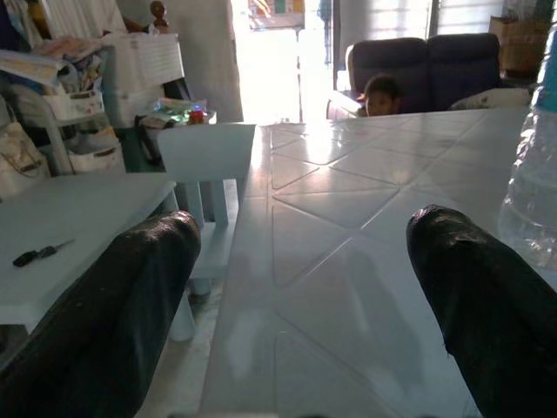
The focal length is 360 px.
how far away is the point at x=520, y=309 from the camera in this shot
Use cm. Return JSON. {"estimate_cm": 6.3}
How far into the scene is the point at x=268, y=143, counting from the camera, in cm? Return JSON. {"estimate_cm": 54.6}
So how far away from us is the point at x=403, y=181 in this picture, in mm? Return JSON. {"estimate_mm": 370}
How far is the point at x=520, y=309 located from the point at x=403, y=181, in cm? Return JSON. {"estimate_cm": 32.2}
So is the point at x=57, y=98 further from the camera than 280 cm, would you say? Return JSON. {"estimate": false}
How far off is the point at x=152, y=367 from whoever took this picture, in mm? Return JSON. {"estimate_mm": 76}
